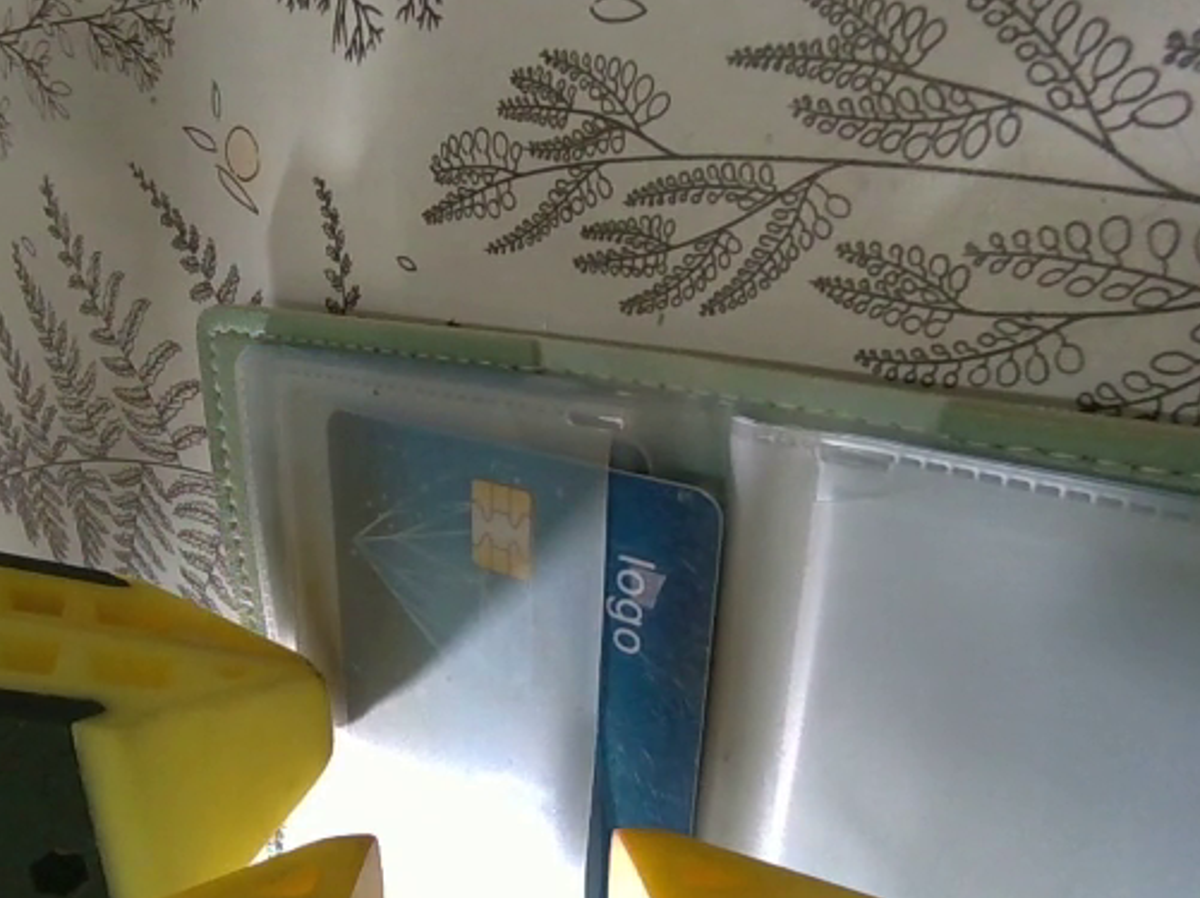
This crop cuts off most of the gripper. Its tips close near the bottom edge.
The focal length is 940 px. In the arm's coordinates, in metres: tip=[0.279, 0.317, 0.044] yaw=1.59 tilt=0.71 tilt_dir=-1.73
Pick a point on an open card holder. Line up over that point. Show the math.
Open card holder: at (223, 427)
Going straight down, the gripper lands at: (635, 762)
Gap right in the image ≈ -0.079 m
Gap up in the image ≈ 0.030 m
Image right, in the arm's axes = (cos(yaw), sin(yaw)) = (cos(1.59), sin(1.59)) = (-0.019, 1.000)
Image up, in the arm's axes = (-sin(yaw), cos(yaw)) = (-1.000, -0.019)
Move = gap right * image right + gap up * image up = -0.079 * (-0.019, 1.000) + 0.030 * (-1.000, -0.019) = (-0.028, -0.080) m
Target = tip + move = (0.279, 0.317) + (-0.028, -0.080) = (0.251, 0.237) m
Distance to move = sqrt((-0.028)^2 + (-0.080)^2) = 0.085 m
Lined up before the move (within 0.02 m)? 0.085 >= 0.02, so no
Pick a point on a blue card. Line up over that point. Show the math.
Blue card: at (650, 642)
Going straight down, the gripper lands at: (635, 762)
Gap right in the image ≈ 0.001 m
Gap up in the image ≈ 0.016 m
Image right, in the arm's axes = (cos(yaw), sin(yaw)) = (cos(1.59), sin(1.59)) = (-0.019, 1.000)
Image up, in the arm's axes = (-sin(yaw), cos(yaw)) = (-1.000, -0.019)
Move = gap right * image right + gap up * image up = 0.001 * (-0.019, 1.000) + 0.016 * (-1.000, -0.019) = (-0.016, 0.001) m
Target = tip + move = (0.279, 0.317) + (-0.016, 0.001) = (0.263, 0.318) m
Distance to move = sqrt((-0.016)^2 + 0.001^2) = 0.016 m
Lined up before the move (within 0.02 m)? 0.016 < 0.02, so yes
